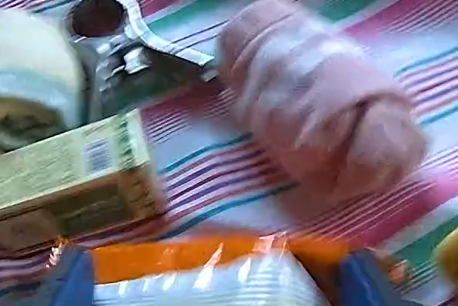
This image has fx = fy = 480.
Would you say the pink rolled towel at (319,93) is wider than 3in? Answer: No.
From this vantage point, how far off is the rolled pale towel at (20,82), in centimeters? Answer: The distance from the camera to the rolled pale towel at (20,82) is 18.9cm.
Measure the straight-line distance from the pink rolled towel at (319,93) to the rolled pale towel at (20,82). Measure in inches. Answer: A string stretched from the pink rolled towel at (319,93) to the rolled pale towel at (20,82) would measure 4.8in.
